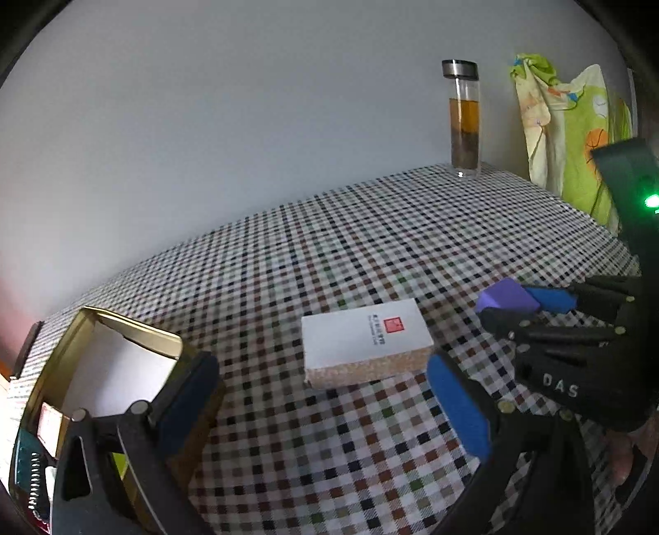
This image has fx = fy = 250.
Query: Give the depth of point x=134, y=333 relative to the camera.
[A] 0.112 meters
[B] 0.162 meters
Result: [B] 0.162 meters
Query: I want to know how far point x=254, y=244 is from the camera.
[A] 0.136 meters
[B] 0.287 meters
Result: [B] 0.287 meters
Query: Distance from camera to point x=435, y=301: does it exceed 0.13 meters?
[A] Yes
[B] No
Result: [A] Yes
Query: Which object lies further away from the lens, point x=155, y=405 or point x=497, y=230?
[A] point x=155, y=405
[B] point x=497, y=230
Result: [B] point x=497, y=230
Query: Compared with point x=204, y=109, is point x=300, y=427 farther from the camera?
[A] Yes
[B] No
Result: [B] No
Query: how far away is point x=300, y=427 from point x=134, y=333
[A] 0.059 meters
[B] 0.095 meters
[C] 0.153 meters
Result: [C] 0.153 meters
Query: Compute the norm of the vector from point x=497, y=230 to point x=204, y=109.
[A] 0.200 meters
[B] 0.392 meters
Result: [B] 0.392 meters
